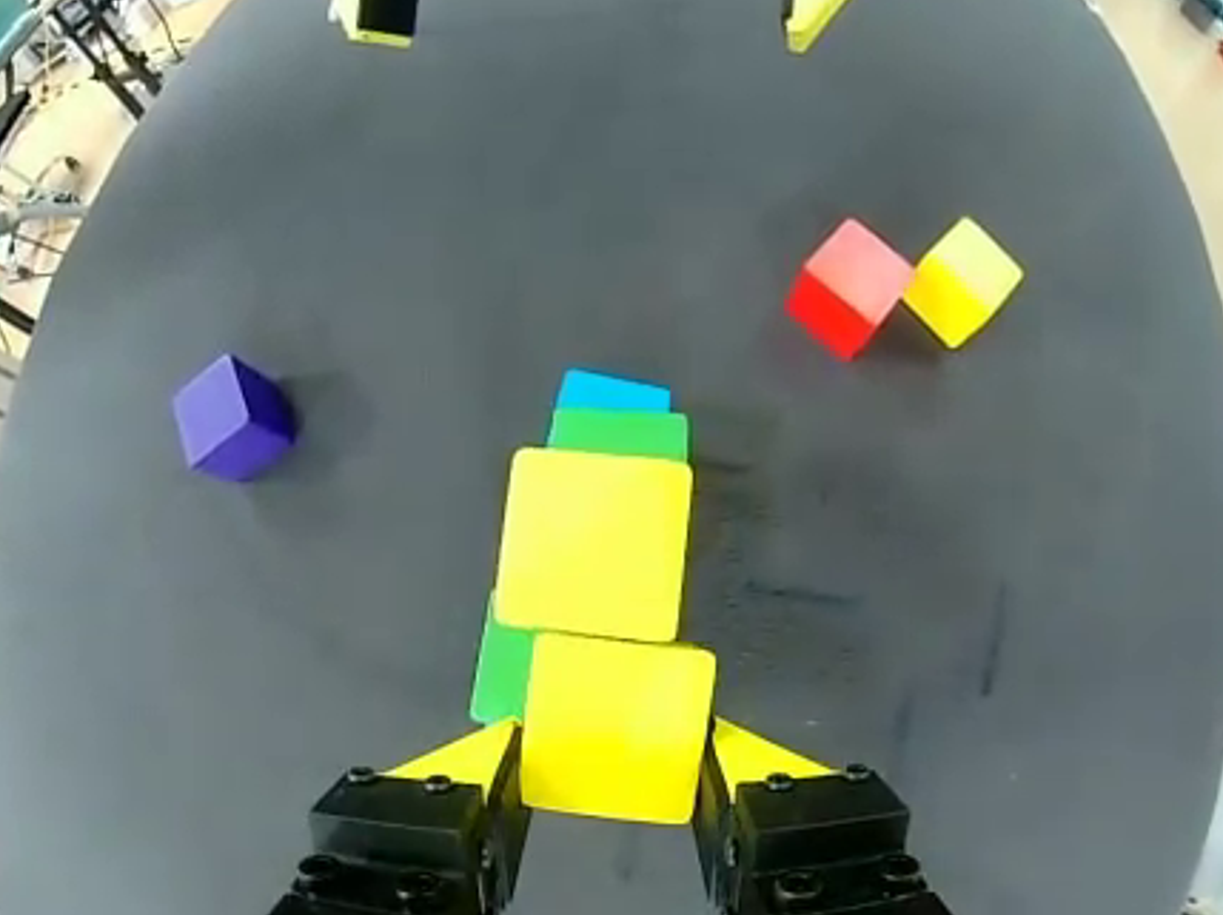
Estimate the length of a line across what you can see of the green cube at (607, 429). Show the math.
True size ≈ 2.9 cm
Edge pixels: (552, 424), (689, 438)
Size in pixels = √((689 - 552)² + (438 - 424)²) = 138 px
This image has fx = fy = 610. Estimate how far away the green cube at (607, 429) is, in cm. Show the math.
Depth = focal length × true size / size in pixels = 610 × 2.9 / 138 = 12.8 cm
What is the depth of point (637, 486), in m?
0.092
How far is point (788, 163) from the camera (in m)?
0.211
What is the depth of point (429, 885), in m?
0.062
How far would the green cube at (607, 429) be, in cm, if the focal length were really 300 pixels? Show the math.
Depth = focal length × true size / size in pixels = 300 × 2.9 / 138 = 6.3 cm
